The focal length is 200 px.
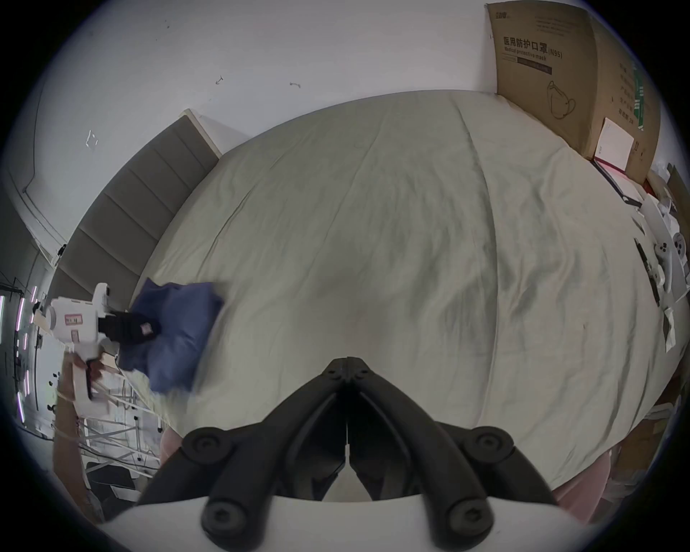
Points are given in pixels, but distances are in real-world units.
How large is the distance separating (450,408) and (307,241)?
26.7cm

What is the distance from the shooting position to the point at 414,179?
0.292m

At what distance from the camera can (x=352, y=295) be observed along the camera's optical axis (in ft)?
0.734

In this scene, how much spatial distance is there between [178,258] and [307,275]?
0.424m

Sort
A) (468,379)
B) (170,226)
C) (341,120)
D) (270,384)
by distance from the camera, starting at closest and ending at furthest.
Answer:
(468,379) → (270,384) → (341,120) → (170,226)

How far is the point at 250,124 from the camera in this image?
799 mm

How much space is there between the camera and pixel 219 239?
37.9 centimetres

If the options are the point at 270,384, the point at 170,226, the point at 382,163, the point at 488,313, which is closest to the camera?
the point at 488,313

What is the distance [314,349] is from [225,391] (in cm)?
13.8

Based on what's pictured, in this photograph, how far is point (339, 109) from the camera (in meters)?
0.644

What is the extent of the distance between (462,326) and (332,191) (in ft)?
0.940

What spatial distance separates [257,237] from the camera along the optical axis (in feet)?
1.094

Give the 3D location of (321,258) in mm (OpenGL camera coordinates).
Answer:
(-31, 24, -264)

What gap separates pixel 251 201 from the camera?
0.414 m

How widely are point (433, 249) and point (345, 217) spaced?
133 millimetres

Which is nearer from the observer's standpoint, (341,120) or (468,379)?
(468,379)

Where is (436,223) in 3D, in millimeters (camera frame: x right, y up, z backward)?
(117, 67, -238)

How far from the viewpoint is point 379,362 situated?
18.0 cm

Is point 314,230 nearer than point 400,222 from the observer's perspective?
No

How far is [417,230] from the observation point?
0.242 metres

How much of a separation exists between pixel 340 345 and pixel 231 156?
1.014m

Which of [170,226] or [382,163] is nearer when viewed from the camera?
[382,163]

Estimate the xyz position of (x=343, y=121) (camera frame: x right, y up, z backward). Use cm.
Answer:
(-0.5, 49.5, -53.2)
